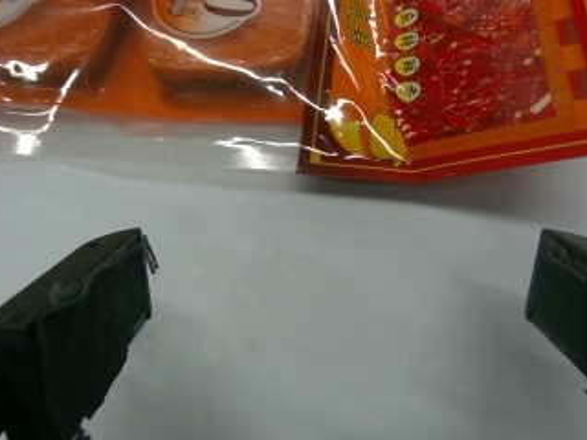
the large orange snack pack at [281, 74] depth	132 mm
point [178, 343] range from camera	113 mm
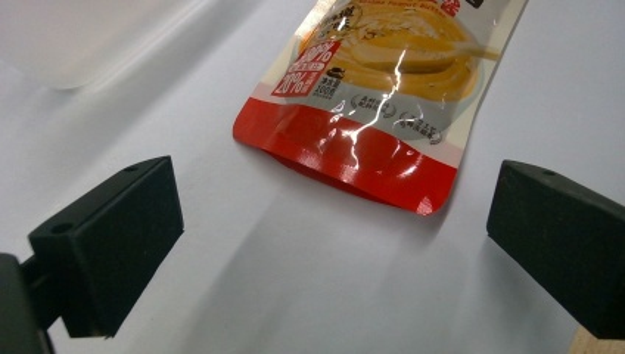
point [482, 272] depth	104 mm
point [591, 280] range from camera	63 mm
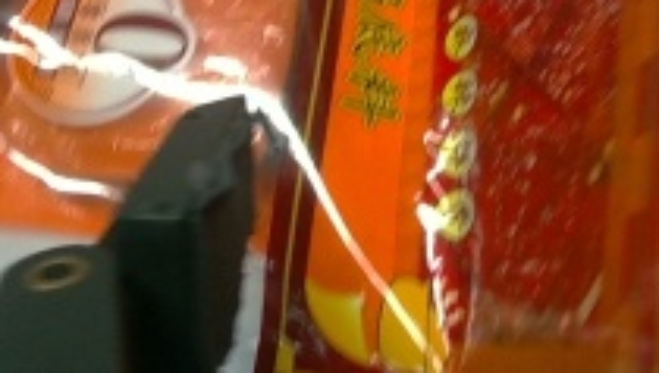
point [418, 252] depth	121 mm
point [271, 336] range from camera	123 mm
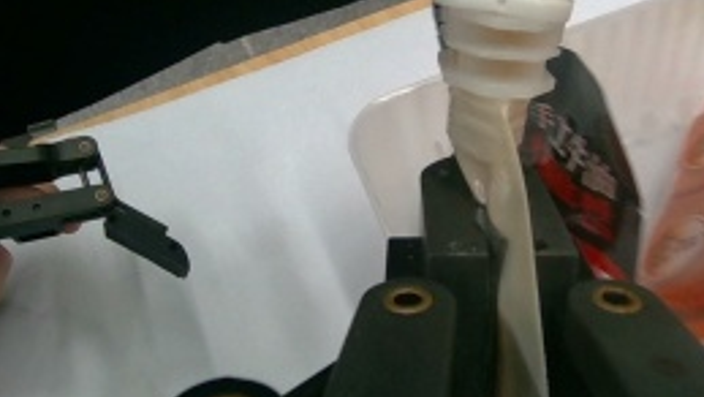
the pouch at [515, 295] depth	79 mm
point [354, 110] range from camera	384 mm
